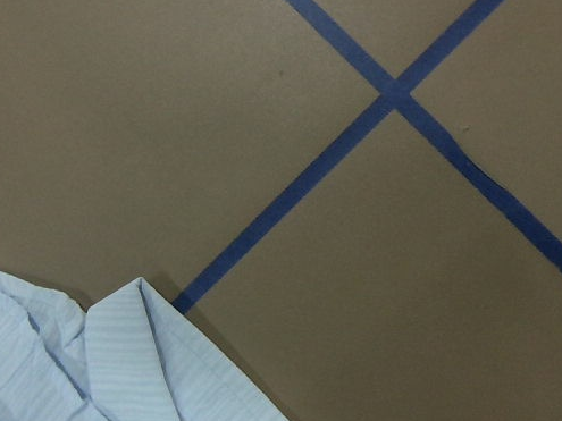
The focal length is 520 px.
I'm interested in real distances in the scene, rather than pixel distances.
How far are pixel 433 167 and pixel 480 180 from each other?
0.93 inches

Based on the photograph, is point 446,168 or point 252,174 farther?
point 252,174

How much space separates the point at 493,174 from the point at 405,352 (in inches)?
3.82

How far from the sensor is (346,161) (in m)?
0.268

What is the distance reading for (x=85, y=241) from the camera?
0.305m

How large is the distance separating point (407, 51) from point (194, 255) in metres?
0.154

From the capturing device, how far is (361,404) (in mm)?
263

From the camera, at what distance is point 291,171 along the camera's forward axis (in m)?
0.275

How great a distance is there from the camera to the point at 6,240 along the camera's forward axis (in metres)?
0.322

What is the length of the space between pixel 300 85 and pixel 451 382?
16.8cm

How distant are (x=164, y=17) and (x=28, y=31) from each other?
0.090 meters

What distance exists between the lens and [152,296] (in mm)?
289

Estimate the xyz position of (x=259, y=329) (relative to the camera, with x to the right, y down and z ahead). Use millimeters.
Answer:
(-11, 63, 277)

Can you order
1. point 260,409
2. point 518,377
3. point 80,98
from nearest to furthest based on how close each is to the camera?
point 518,377 → point 260,409 → point 80,98

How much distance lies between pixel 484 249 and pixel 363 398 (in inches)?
3.75

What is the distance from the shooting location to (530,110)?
0.809 ft

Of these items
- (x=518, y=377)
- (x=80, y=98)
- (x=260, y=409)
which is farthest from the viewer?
(x=80, y=98)

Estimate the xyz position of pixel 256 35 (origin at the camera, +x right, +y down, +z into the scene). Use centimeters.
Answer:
(-1.3, -9.5, 28.4)

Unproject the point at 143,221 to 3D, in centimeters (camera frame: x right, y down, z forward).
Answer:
(-7.6, 0.6, 29.4)

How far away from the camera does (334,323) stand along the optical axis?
26.7cm

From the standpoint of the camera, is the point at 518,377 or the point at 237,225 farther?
the point at 237,225

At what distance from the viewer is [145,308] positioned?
0.951 feet

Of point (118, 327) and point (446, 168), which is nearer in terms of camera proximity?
point (446, 168)
